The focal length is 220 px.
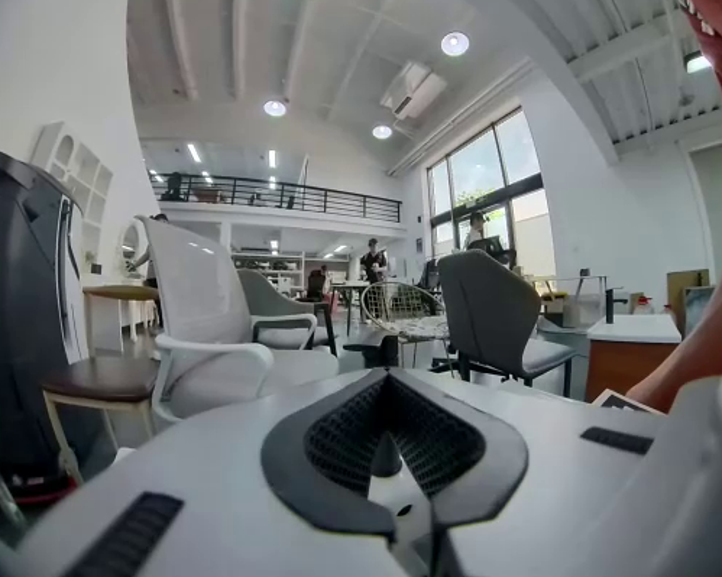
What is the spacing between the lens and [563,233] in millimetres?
2319

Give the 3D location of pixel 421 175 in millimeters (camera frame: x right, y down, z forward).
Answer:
(1498, -2821, 4864)

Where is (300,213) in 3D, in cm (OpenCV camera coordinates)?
(-138.0, -165.3, 463.3)

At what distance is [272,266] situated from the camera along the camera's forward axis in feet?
15.824

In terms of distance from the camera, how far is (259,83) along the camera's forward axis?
327.2 cm

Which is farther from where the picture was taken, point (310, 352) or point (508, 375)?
point (310, 352)

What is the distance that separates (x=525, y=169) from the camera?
2.770 metres

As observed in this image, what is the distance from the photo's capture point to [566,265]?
235.2 cm

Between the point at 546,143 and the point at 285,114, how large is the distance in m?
5.264

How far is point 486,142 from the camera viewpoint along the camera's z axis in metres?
3.339

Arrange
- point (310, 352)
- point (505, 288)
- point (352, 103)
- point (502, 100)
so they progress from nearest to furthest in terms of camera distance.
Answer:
point (505, 288)
point (310, 352)
point (502, 100)
point (352, 103)

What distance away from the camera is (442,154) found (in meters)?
4.197

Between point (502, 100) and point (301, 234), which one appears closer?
point (502, 100)

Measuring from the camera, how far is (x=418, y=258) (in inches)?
212.72

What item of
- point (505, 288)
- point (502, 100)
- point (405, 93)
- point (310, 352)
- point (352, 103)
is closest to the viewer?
point (505, 288)

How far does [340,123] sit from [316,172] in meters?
1.417

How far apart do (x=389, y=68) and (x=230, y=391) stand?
5.043 metres

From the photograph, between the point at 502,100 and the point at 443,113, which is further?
the point at 443,113

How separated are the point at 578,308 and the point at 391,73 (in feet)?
17.019

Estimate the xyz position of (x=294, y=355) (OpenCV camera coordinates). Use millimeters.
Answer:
(-241, 243, 780)

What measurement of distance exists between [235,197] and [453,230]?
491.9 centimetres

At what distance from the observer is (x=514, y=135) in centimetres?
276.5

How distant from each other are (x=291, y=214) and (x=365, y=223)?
1779 millimetres
